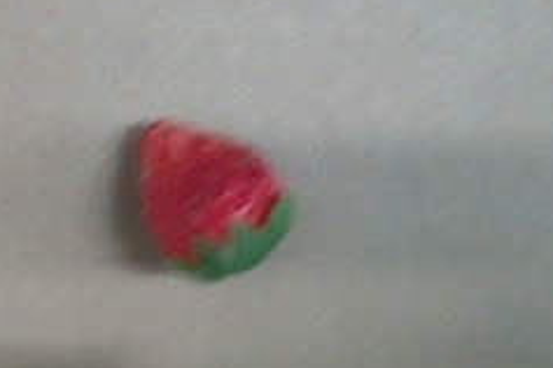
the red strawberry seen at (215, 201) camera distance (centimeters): 18.7
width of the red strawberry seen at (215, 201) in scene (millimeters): 32
